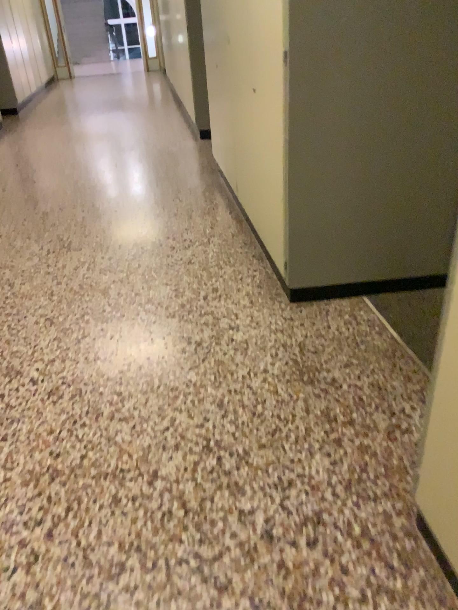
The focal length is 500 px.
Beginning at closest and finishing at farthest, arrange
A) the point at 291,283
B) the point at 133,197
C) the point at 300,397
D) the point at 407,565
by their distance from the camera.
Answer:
1. the point at 407,565
2. the point at 300,397
3. the point at 291,283
4. the point at 133,197

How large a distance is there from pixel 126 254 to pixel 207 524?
206cm

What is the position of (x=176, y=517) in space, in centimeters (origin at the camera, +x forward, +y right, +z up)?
(155, -16, -68)

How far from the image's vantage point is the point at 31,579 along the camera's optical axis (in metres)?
1.42

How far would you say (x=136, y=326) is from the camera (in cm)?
250

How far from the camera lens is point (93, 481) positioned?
5.56ft

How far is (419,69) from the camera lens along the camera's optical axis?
2.08m

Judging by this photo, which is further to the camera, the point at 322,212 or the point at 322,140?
the point at 322,212

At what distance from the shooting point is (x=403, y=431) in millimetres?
1780

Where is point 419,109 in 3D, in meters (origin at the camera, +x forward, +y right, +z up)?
(2.16, 0.82, 0.81)

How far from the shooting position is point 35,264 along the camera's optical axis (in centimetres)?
322

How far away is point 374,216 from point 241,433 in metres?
1.24

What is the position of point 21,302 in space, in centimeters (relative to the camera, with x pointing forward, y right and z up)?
(280, -115, -2)

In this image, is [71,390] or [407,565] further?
[71,390]

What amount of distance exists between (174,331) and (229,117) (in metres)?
1.67

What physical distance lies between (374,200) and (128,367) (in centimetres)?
137

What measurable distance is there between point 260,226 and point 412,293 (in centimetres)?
92

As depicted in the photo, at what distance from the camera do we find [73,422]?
195cm

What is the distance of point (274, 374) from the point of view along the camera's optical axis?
211 centimetres

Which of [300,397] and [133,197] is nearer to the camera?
[300,397]

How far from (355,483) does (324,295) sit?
116 centimetres

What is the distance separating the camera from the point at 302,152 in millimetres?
2225

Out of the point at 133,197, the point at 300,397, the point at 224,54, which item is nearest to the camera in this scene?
the point at 300,397
